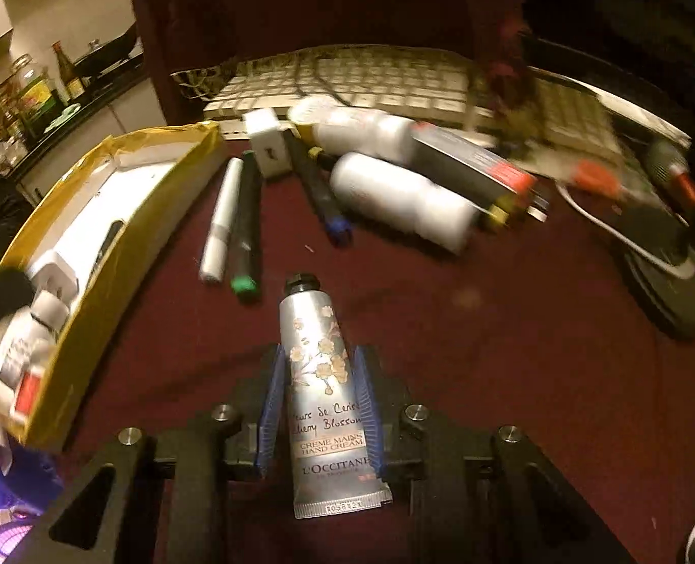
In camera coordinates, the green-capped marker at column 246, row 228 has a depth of 18.1 centimetres.
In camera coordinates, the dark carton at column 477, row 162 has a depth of 16.9 centimetres.
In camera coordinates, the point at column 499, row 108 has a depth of 18.1 centimetres.
